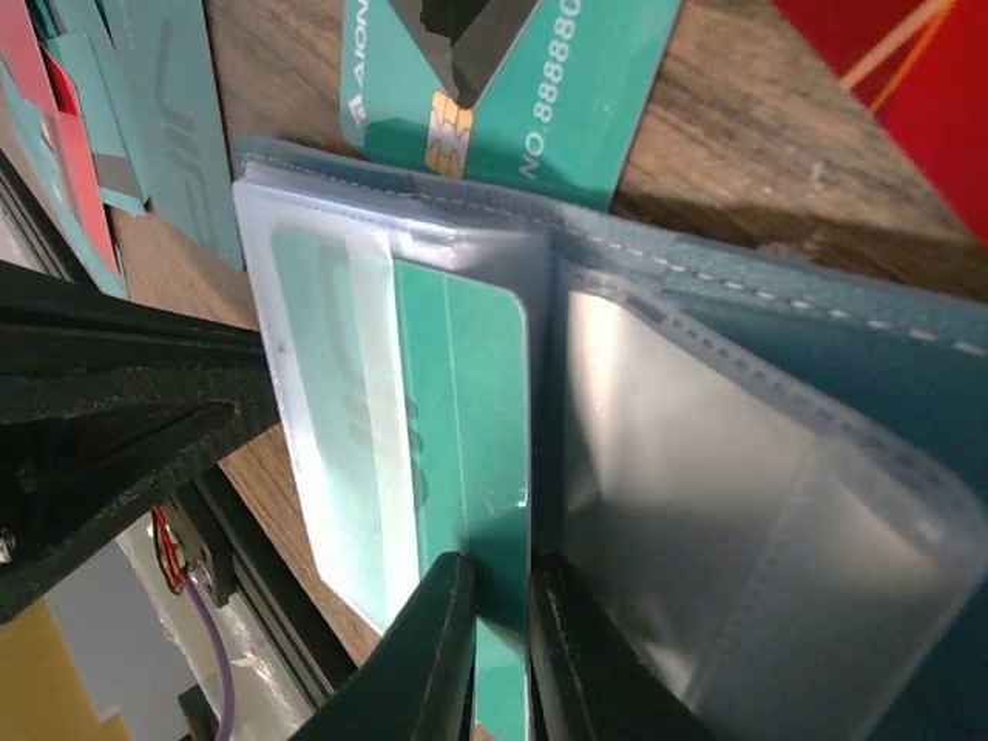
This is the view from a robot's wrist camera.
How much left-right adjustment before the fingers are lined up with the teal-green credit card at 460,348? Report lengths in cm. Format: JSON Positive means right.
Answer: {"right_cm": -0.5}
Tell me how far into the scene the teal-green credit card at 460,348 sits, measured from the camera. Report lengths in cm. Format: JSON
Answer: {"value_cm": 7.7}
